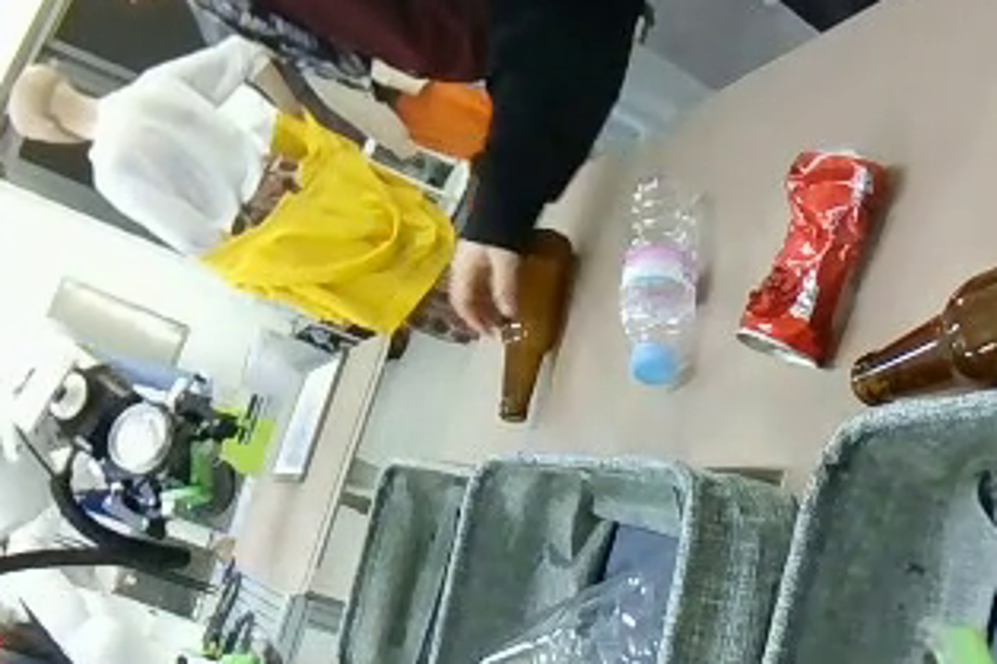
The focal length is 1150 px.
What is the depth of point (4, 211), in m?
5.700
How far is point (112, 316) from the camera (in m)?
5.762
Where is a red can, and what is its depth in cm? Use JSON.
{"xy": [817, 252], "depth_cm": 64.1}
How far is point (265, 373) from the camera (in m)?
5.382
